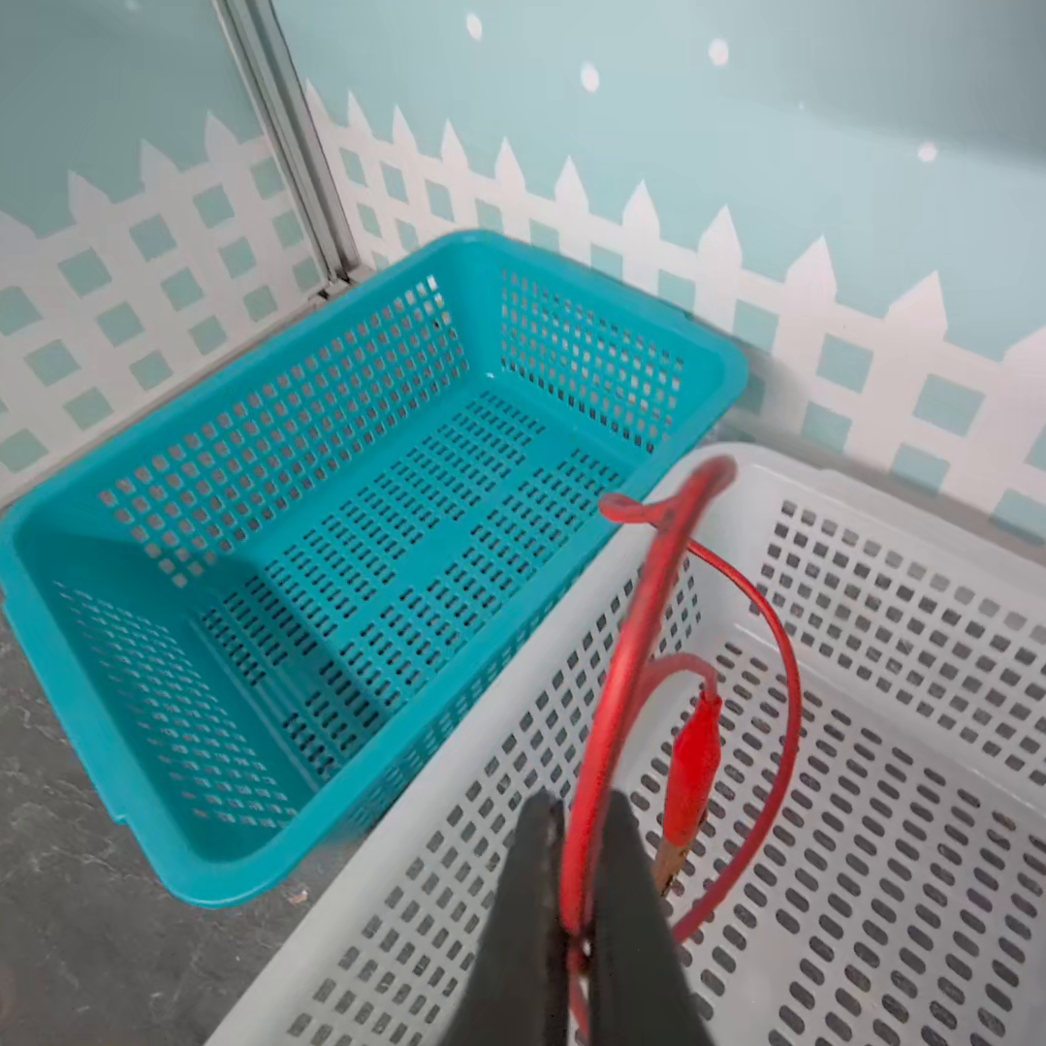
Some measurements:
the teal basket est. width: 36 cm.
distance camera to the teal basket: 43 cm.
